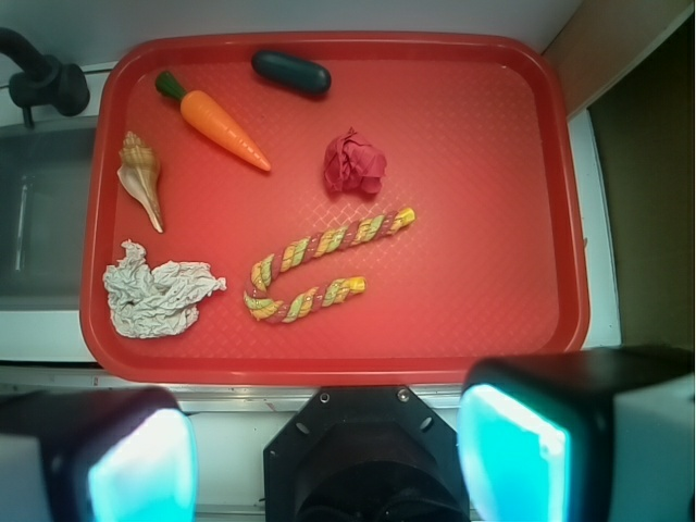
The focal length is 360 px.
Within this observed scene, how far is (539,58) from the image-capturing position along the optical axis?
12.29 inches

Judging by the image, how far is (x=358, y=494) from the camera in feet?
0.650

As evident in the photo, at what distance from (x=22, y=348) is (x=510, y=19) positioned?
1.703 feet

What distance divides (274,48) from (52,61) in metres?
0.197

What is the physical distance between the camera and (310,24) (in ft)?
1.002

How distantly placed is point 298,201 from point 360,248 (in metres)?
0.066

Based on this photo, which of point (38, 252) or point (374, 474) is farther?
point (38, 252)

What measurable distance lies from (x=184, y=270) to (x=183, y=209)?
5.4 centimetres

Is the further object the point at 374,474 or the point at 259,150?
the point at 259,150

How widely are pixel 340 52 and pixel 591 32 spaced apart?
0.681ft

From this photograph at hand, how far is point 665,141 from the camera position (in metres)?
0.246

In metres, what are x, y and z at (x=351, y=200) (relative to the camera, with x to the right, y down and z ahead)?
(0.018, -0.056, 0.306)

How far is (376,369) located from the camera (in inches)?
11.01

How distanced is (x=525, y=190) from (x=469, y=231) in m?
0.066

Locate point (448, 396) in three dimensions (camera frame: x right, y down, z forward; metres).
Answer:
(0.096, 0.106, 0.289)

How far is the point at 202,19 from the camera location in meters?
0.294

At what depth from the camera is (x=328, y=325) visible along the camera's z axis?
0.294m

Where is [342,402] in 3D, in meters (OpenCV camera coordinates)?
(0.009, 0.106, 0.276)

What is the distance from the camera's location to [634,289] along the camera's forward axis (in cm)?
29.0

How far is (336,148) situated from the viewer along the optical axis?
267 millimetres

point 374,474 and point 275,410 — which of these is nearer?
point 374,474
